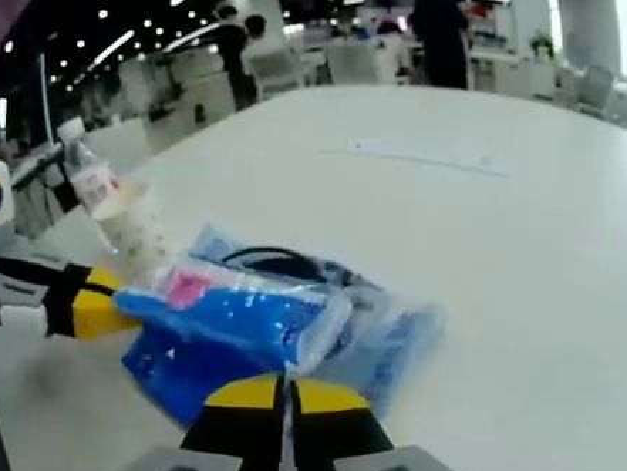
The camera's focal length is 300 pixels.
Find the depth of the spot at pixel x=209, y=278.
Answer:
around 192 millimeters
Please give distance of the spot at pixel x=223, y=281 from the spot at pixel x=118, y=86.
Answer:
around 5872 millimeters
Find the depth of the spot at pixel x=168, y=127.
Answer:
around 4427 millimeters
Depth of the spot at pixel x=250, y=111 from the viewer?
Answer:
around 876 millimeters
